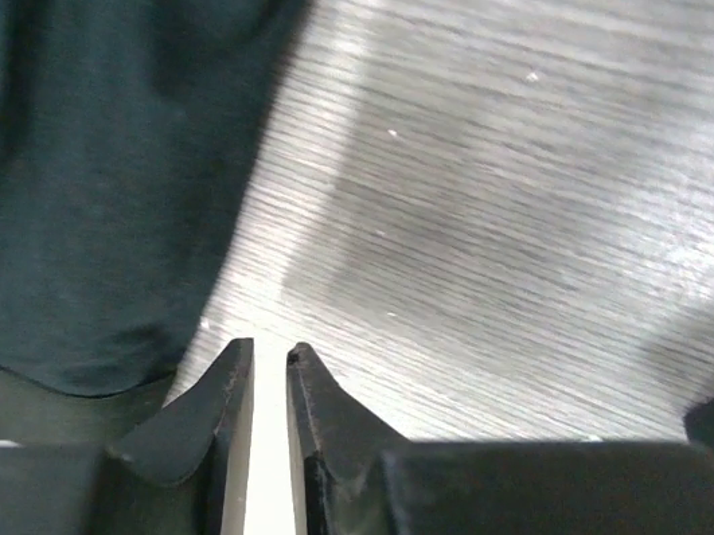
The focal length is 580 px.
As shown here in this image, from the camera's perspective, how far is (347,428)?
0.290ft

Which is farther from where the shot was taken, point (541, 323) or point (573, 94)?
point (541, 323)

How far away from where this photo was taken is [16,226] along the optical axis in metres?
0.151

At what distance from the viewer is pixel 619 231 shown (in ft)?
0.456

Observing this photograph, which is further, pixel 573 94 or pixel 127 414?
pixel 127 414

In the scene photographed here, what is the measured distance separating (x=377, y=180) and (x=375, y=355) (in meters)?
0.051

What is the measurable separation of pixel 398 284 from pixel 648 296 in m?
0.058

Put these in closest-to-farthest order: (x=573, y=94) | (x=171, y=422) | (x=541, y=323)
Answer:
(x=171, y=422) < (x=573, y=94) < (x=541, y=323)

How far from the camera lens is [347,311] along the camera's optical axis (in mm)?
166

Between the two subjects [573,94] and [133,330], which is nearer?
[573,94]

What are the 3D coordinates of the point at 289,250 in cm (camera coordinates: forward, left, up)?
(16.5, 1.9, 0.5)

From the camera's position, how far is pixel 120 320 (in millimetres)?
164

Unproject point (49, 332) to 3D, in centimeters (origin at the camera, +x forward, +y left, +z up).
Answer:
(15.8, 8.9, -1.9)

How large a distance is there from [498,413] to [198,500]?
11.7 centimetres

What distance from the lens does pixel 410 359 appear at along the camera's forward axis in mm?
166

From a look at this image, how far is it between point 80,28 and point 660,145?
0.141m

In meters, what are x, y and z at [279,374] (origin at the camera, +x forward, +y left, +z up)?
(0.182, 0.025, -0.034)

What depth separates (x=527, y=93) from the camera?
134 mm

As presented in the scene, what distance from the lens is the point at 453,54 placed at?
0.135 meters

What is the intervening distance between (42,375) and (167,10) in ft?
0.357

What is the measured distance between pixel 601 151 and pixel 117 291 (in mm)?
128

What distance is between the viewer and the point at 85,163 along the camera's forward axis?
14.9 cm

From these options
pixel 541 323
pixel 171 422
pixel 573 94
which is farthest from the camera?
pixel 541 323
